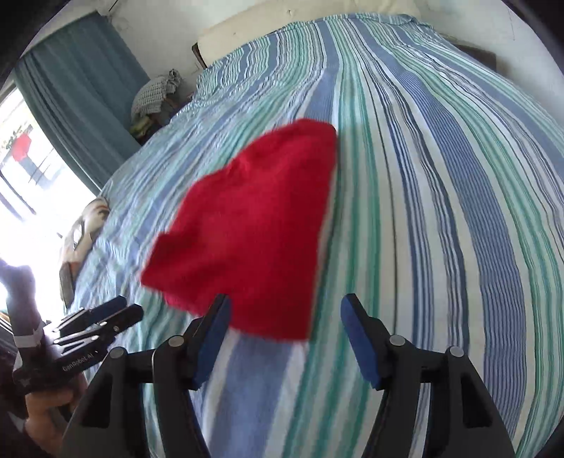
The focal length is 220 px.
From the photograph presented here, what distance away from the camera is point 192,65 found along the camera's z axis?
1.424m

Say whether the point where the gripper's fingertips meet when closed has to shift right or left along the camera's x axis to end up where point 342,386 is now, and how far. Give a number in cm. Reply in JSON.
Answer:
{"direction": "right", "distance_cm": 3.7}

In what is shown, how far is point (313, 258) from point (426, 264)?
8.8cm

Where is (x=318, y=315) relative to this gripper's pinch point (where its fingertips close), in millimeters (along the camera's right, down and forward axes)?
(24, 18, 21)

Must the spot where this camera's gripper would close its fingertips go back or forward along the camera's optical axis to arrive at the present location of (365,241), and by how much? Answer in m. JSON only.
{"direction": "forward", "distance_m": 0.036}

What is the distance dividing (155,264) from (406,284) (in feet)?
0.688

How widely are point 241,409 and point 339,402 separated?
75 mm

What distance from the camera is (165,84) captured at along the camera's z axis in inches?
56.16

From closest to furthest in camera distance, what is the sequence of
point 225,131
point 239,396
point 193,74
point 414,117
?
point 239,396 < point 414,117 < point 225,131 < point 193,74

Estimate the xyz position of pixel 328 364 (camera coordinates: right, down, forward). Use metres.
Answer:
(0.030, 0.084, 0.127)

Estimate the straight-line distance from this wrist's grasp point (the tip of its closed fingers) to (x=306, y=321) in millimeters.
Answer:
31

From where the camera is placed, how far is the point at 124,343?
8.69 inches

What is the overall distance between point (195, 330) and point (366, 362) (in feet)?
0.232

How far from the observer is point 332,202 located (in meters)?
0.199

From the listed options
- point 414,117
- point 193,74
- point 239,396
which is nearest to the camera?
point 239,396

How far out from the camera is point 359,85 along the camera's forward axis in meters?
0.335

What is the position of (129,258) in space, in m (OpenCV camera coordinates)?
(-0.288, 0.032, 0.327)

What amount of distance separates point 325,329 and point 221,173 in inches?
8.07

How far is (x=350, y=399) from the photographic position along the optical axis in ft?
0.353

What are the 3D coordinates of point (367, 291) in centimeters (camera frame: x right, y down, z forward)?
(6.0, 3.6, 14.3)

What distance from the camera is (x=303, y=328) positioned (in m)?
0.144

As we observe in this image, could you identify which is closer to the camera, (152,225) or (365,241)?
(365,241)

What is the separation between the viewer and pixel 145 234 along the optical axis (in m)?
0.343

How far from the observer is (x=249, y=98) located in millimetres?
599

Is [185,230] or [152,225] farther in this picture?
[152,225]

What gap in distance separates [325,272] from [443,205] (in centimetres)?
12.1

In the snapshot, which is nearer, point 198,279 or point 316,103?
point 198,279
